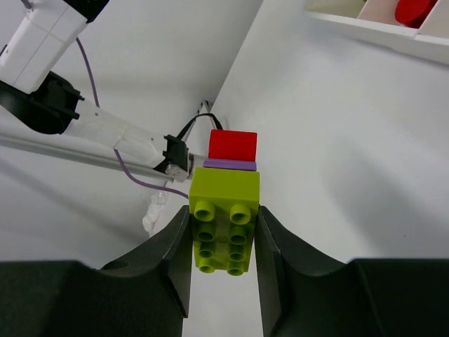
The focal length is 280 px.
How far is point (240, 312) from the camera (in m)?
0.50
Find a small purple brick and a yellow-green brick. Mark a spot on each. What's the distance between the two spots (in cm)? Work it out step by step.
Small purple brick: pixel (225, 163), depth ≈ 15.9 cm
Yellow-green brick: pixel (223, 196), depth ≈ 11.9 cm
Gap in the image plane ≈ 1.5 cm
Depth gap = 15.9 - 11.9 = 4.0 cm
Distance = sqrt(gap in the image plane^2 + depth gap^2) = sqrt(1.5^2 + 4.0^2) = 4.3 cm
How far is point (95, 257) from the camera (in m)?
1.38
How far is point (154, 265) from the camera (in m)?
0.07
